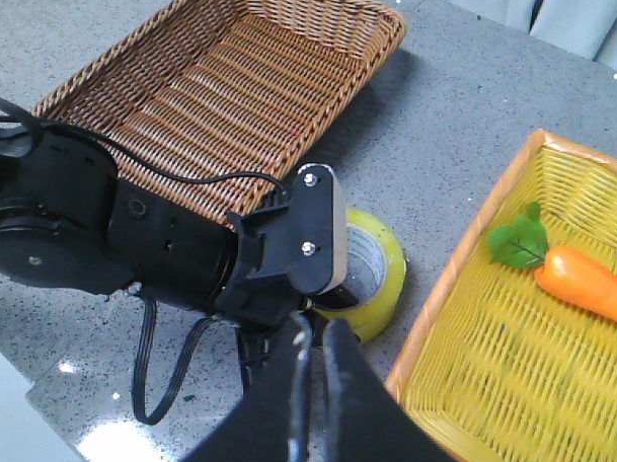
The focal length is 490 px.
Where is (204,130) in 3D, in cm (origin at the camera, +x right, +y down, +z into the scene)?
(-10.9, -10.5, 51.5)

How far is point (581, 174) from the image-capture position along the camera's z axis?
42.3 centimetres

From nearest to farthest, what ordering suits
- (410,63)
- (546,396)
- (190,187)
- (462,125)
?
(546,396)
(190,187)
(462,125)
(410,63)

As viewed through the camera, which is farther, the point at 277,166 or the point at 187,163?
the point at 187,163

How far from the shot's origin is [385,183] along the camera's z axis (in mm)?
489

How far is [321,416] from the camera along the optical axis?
0.322 feet

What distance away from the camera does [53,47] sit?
0.609 m

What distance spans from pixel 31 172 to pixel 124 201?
41 mm

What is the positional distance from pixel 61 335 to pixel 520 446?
371 millimetres

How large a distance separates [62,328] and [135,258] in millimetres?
233

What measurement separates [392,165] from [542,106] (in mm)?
180

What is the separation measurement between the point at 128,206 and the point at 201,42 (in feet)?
1.262

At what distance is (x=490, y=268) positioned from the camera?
410 millimetres

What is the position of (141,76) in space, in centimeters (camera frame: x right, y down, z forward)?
(-17.7, -16.4, 52.6)

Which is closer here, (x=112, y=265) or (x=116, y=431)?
(x=112, y=265)

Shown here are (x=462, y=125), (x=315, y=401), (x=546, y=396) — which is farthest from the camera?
(x=462, y=125)

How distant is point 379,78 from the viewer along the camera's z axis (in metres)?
0.561

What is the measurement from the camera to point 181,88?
0.548 metres

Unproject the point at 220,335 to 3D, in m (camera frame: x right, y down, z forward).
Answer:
(-0.074, 0.088, 0.418)

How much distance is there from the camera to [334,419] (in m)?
0.074

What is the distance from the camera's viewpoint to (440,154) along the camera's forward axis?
0.504 metres

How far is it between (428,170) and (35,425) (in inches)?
15.95

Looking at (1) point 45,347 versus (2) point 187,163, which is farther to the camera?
(2) point 187,163
